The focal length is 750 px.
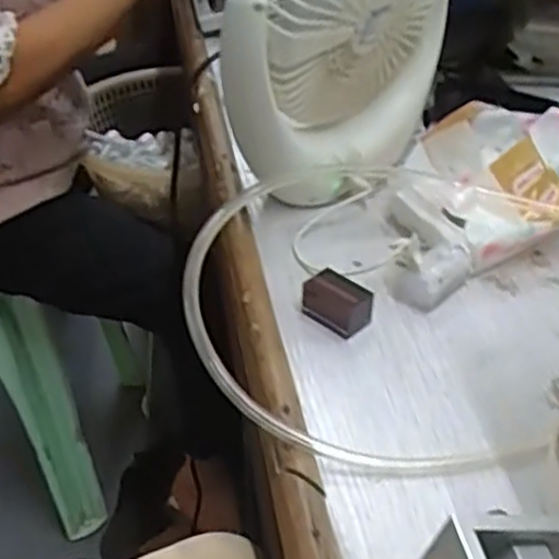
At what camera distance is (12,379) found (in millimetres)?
998

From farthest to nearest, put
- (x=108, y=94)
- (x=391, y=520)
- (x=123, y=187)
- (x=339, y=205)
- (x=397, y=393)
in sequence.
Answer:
(x=108, y=94), (x=123, y=187), (x=339, y=205), (x=397, y=393), (x=391, y=520)

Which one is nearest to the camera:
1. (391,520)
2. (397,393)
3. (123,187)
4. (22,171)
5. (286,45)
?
(391,520)

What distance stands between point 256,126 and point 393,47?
0.130 metres

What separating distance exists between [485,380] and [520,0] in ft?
1.681

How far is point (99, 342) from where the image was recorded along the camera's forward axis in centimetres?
129.4

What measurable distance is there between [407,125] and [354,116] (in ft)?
0.160

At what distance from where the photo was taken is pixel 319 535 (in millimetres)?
331

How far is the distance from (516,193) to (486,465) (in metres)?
0.217

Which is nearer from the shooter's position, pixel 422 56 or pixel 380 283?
pixel 380 283

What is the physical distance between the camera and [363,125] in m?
0.578

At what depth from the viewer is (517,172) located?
0.508m

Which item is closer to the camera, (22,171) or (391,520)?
(391,520)

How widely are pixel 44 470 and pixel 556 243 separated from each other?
33.15 inches

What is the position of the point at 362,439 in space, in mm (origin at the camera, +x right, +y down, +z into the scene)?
(43, 82, 382)

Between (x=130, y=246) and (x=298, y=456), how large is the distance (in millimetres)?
520

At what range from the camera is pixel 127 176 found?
902mm

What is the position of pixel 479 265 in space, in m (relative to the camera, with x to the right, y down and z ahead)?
(0.131, -0.009, 0.482)

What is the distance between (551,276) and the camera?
492mm

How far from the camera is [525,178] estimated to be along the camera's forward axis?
0.508 m

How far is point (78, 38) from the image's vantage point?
0.714m

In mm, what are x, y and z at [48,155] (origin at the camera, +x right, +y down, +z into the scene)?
(-251, -135, 847)

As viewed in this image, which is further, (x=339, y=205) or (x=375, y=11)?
(x=339, y=205)
